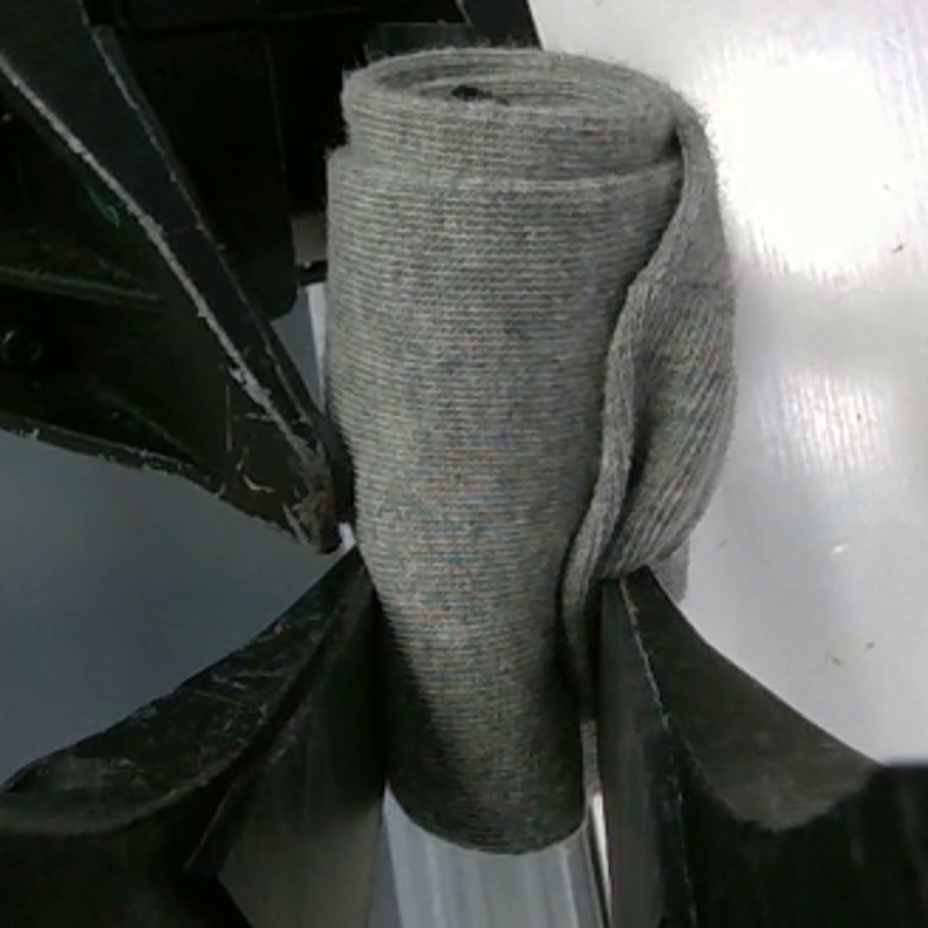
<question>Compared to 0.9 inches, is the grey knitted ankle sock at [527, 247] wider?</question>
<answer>Yes</answer>
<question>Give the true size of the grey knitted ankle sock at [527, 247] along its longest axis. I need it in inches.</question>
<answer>Roughly 3.7 inches</answer>
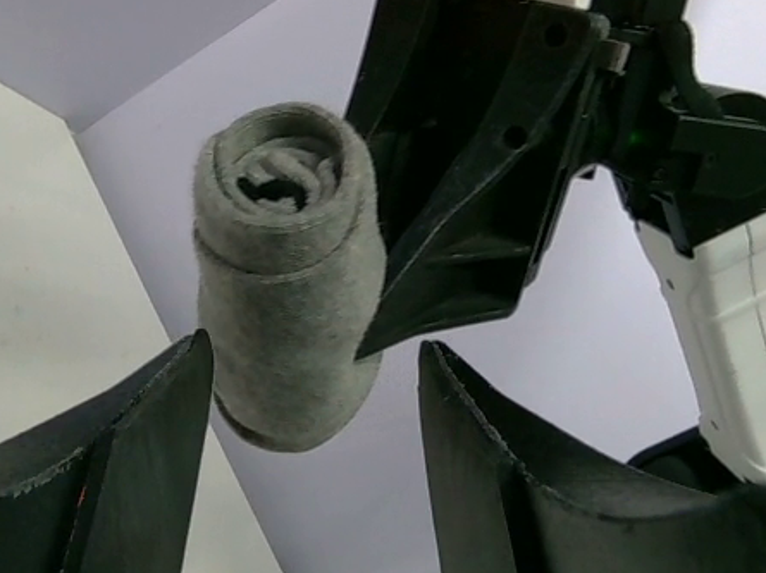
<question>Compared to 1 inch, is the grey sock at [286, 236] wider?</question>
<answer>Yes</answer>
